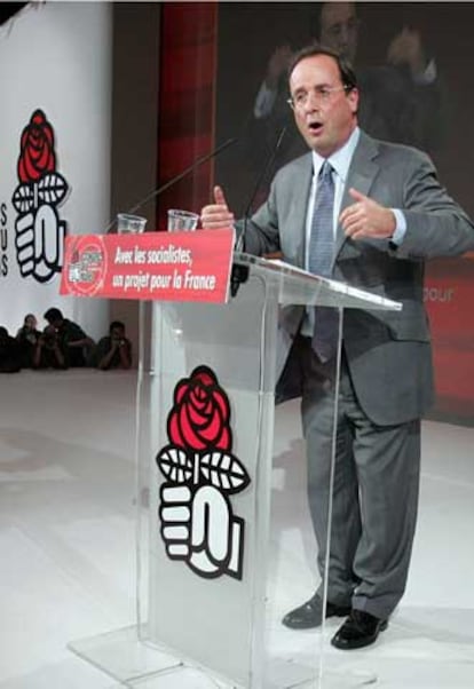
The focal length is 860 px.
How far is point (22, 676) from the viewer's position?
1959 mm

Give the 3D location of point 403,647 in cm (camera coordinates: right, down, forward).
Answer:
(42, 77, 219)

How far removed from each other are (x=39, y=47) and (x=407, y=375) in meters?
8.46

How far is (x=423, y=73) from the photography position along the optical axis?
6.16 meters

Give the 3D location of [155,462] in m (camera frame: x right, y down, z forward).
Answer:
(-0.18, 0.26, 1.91)

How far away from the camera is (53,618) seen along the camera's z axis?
2330 millimetres

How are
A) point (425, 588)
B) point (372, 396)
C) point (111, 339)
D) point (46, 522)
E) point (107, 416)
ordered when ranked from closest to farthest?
point (372, 396) → point (425, 588) → point (46, 522) → point (107, 416) → point (111, 339)

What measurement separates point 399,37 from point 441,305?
1.99 meters

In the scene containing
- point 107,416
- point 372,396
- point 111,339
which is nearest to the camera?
point 372,396

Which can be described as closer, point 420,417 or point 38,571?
point 420,417

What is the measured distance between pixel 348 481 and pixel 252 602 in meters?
0.53

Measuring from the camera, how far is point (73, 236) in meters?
1.86

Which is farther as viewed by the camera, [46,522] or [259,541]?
[46,522]

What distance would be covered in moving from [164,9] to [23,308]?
361cm

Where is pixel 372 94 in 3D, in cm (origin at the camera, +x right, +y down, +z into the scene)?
(101, -187, 644)

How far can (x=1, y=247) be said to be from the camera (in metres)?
9.93

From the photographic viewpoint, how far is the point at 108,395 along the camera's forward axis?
7.00 m

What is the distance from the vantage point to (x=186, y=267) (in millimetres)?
1559

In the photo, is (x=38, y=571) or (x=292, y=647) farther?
(x=38, y=571)

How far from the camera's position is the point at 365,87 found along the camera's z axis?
650cm

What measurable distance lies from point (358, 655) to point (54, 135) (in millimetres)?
8364

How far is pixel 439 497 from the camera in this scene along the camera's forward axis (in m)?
3.94

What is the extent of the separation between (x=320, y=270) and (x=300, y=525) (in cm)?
60
